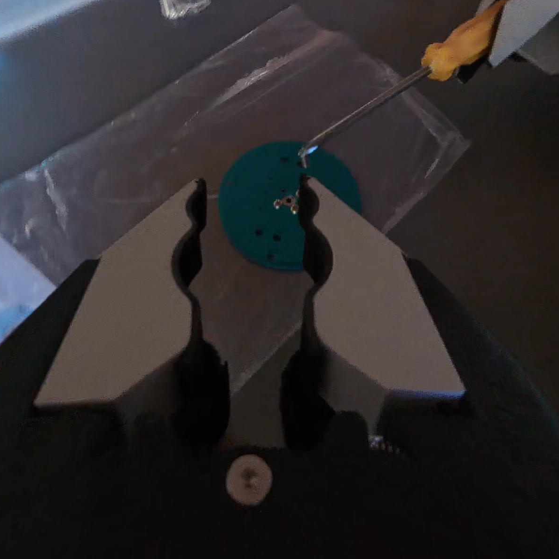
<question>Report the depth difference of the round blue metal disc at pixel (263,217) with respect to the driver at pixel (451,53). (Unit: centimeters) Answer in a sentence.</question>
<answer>Depth difference is 4.8 cm.</answer>
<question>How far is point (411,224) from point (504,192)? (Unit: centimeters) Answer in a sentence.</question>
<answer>It comes to 6.0 cm.</answer>
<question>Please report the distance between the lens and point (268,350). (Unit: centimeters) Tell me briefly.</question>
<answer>19.2 cm from the camera.</answer>
